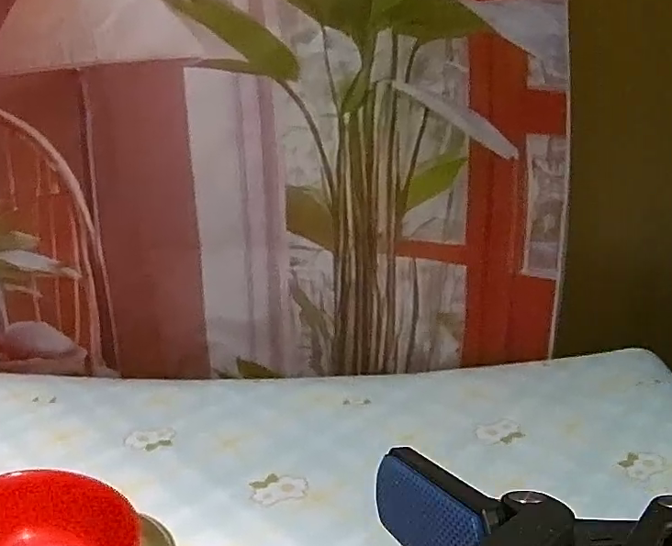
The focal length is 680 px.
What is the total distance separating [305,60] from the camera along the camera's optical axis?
0.654 metres

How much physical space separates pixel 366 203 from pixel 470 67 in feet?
0.574

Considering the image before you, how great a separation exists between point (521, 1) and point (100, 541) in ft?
1.967

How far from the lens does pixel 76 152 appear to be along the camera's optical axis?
681mm

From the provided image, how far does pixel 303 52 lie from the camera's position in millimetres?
651

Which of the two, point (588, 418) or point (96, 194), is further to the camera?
point (96, 194)

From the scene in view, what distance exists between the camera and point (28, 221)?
2.322 ft

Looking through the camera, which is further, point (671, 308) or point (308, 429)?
point (671, 308)

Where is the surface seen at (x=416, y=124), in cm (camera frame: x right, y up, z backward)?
(8.4, 14.6, -67.3)

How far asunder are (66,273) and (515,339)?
50.9cm

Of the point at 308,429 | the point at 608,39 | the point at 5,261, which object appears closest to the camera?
the point at 308,429

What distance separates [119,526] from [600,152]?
588mm

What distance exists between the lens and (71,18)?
24.74 inches

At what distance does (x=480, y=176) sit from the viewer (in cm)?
69.0

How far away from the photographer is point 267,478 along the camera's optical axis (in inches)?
21.11

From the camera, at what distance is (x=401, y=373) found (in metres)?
0.766

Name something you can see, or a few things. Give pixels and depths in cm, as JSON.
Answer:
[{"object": "table", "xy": [370, 430], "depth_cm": 60.2}, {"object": "printed backdrop", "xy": [95, 17], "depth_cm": 62.9}]

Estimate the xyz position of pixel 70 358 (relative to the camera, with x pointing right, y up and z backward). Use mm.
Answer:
(-314, -103, -771)
